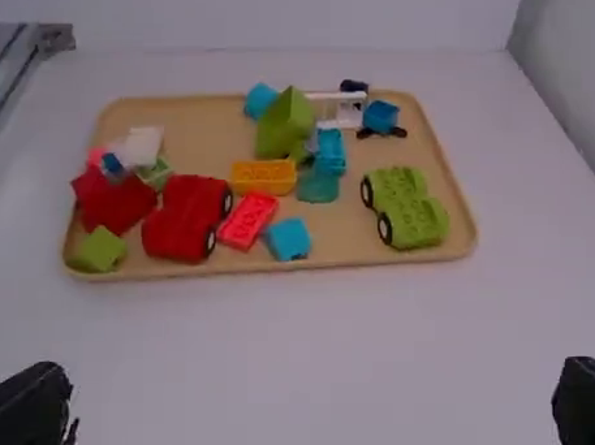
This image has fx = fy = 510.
1. Which has the larger distance to the camera, the car at (181, 230) or the rectangular tray at (210, 133)?
a) the car b) the rectangular tray
b
2. what depth is the bright-blue block at (285, 237) at
a) 12.5in b) 24.9in c) 35.2in d) 17.6in
d
3. open gripper how much for the car at (181, 230)?
a) 10.3in b) 1.0in c) 4.8in d) 2.2in
d
4. Measured side to side, is the bright-blue block at (285, 237) larger than 0.9in?
a) Yes b) No
a
